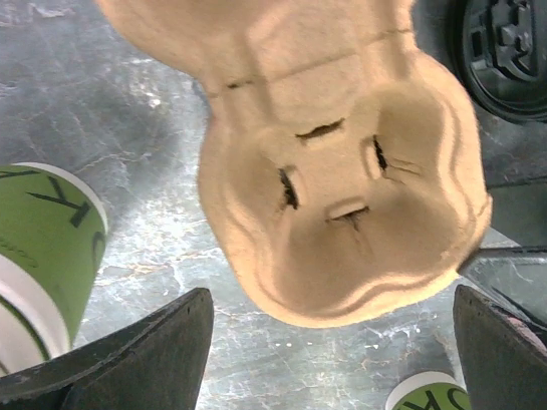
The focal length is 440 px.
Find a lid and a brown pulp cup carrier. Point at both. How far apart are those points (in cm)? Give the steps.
Lid: pixel (538, 49), depth ≈ 21.1 cm
Brown pulp cup carrier: pixel (346, 199), depth ≈ 20.1 cm
Offset across the image ≈ 12.1 cm
Depth offset = 21.1 - 20.1 = 1.0 cm
Straight-line distance = √(offset across the image² + depth offset²) = √(12.1² + 1.0²) = 12.1 cm
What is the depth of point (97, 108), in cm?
20.1
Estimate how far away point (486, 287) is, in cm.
18.3
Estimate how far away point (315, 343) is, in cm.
29.2
